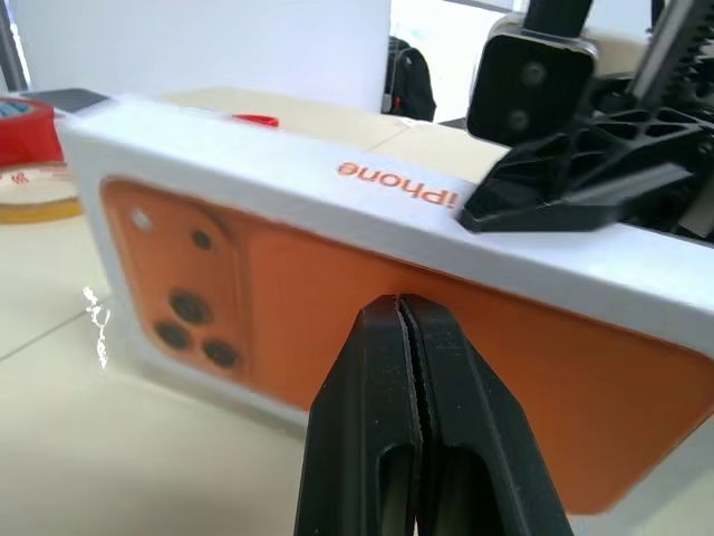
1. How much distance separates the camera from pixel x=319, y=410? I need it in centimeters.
The camera is 6.5 cm from pixel x=319, y=410.
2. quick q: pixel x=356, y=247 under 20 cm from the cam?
yep
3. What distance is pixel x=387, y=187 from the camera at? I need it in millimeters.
The depth is 107 mm.
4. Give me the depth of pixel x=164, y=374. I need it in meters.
Looks like 0.186 m.
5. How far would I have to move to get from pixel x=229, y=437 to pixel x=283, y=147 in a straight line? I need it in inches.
Roughly 4.2 in.
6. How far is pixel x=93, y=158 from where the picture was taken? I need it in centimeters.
The depth is 12.1 cm.
